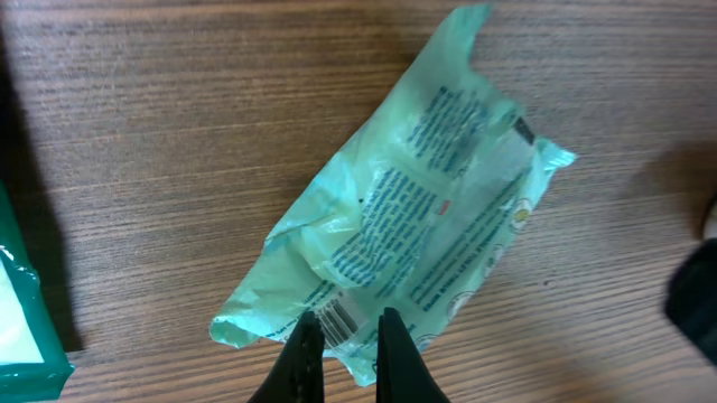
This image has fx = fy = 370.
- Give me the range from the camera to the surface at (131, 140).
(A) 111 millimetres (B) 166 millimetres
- A
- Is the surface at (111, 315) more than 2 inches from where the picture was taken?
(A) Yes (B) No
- A
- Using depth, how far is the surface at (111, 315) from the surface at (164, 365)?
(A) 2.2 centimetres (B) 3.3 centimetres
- B
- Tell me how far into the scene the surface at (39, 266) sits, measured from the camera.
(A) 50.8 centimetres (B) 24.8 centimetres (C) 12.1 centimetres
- C
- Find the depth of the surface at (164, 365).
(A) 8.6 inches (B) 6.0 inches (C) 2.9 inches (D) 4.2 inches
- B
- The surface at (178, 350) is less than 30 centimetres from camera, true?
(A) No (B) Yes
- B
